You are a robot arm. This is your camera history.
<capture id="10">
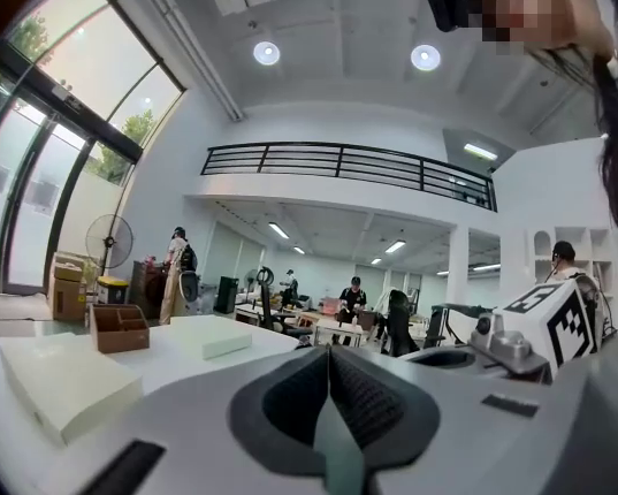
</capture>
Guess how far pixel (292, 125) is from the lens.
Roughly 3.5 meters from the viewpoint.
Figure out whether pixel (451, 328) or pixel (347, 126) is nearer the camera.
Pixel (451, 328) is closest.
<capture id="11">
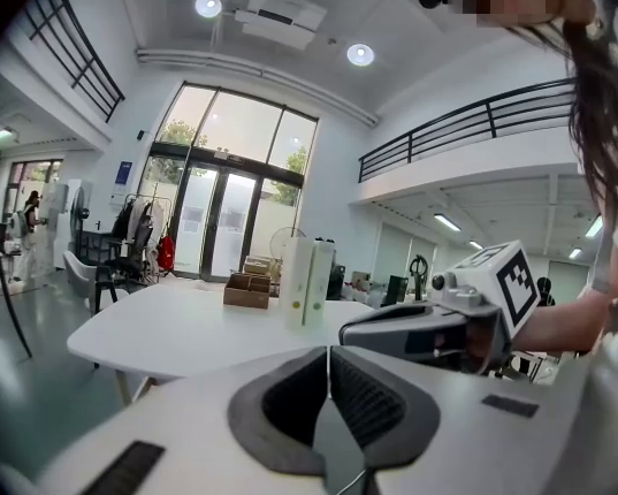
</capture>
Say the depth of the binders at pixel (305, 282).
Somewhere near 0.6 meters.
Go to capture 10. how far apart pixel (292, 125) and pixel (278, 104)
Around 0.8 meters, point to point.
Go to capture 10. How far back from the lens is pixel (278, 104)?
The camera is 3.6 meters from pixel (278, 104).
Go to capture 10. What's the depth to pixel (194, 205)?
3.7 meters from the camera.
